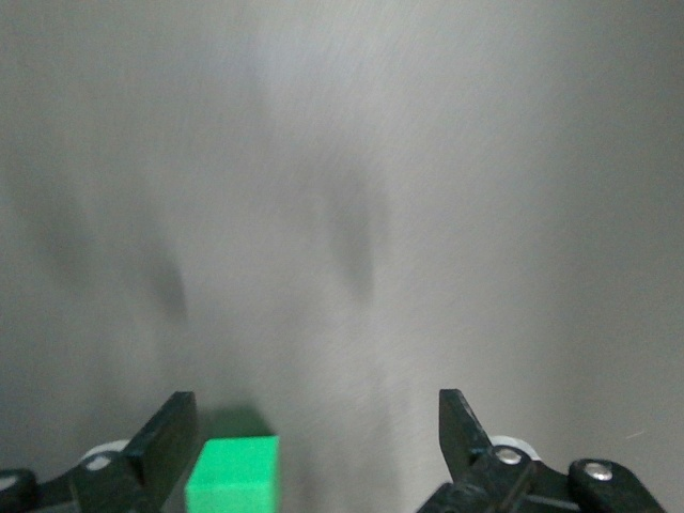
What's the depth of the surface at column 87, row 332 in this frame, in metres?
About 0.195 metres.
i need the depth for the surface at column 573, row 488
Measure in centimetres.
The camera is 9.6 centimetres from the surface at column 573, row 488.
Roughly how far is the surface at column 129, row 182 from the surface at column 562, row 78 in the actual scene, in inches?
Looks like 8.3 inches.
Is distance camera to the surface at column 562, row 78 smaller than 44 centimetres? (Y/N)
Y.
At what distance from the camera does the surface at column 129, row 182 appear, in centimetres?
The camera is 18.6 centimetres from the surface at column 129, row 182.
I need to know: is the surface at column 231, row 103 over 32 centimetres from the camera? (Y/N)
N.
